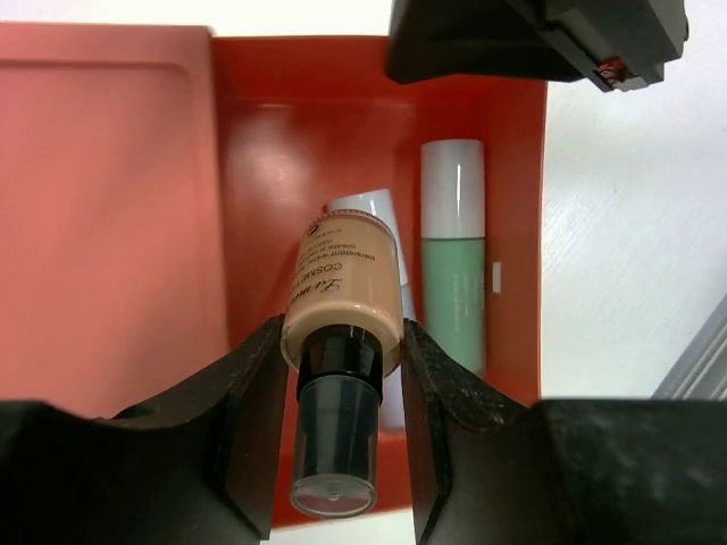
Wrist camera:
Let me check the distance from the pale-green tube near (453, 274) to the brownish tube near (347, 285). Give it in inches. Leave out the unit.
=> 3.6
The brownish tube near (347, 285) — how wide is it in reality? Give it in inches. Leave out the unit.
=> 1.0
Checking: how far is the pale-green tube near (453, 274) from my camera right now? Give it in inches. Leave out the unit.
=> 8.2
